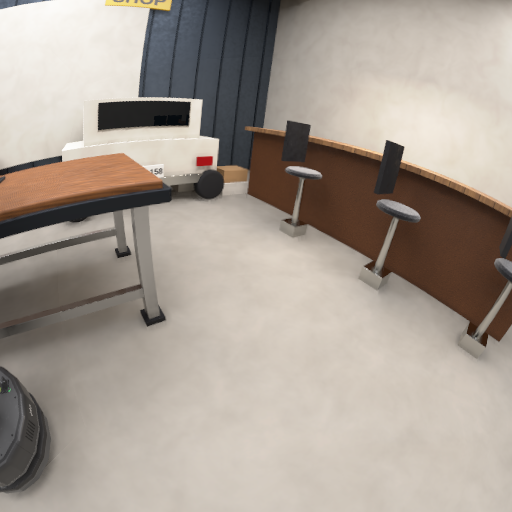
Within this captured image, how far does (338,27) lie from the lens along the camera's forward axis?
113.97 inches

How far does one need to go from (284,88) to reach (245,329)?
475.9 centimetres

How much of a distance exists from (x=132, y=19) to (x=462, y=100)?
4839 millimetres

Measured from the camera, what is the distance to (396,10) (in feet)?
6.724

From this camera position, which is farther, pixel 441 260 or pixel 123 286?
pixel 441 260

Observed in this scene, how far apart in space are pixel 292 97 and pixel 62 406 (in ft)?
17.368

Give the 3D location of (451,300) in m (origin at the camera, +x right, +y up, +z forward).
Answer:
(1.688, -0.384, 1.707)

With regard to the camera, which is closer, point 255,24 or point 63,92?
point 63,92

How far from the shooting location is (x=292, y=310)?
1570 millimetres

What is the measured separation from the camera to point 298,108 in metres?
4.156

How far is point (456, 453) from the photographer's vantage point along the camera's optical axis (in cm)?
67.8

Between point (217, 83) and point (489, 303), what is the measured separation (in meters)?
5.096

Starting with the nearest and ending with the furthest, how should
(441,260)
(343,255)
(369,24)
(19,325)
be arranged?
(19,325) → (441,260) → (343,255) → (369,24)

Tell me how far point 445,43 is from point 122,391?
15.457ft

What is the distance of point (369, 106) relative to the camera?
310.0 centimetres

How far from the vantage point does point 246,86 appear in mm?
4271

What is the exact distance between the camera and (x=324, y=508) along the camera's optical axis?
0.571 meters

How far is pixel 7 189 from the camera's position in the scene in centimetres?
77.2

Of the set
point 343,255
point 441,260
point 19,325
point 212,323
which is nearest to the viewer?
point 19,325

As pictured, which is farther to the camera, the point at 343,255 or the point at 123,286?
the point at 343,255

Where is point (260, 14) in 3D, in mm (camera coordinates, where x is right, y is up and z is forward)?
(91, 4893, 3467)

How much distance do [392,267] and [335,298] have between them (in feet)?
2.813

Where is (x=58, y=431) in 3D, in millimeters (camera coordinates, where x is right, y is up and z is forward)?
(-827, -735, 643)
